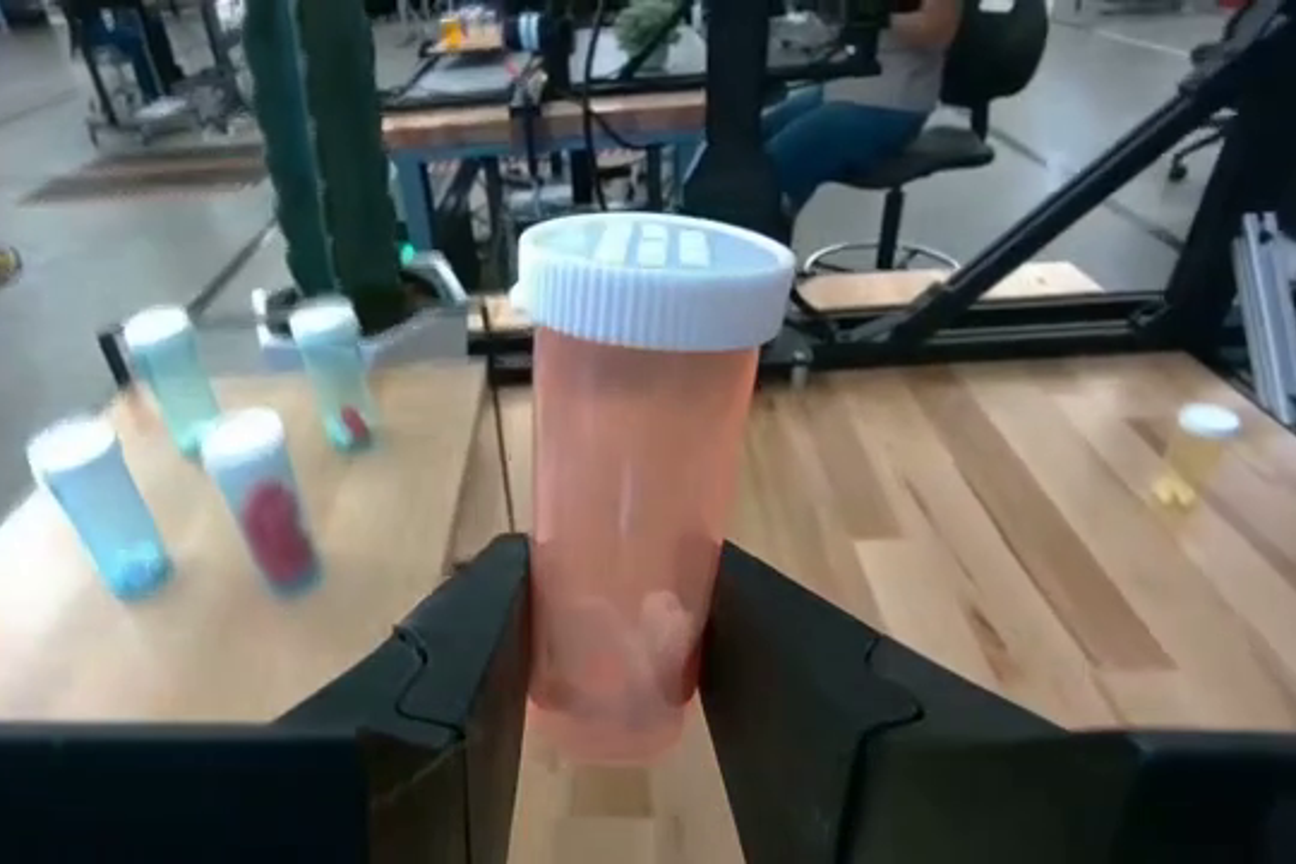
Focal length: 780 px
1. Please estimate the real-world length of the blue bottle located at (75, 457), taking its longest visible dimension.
It's 6.8 centimetres long.
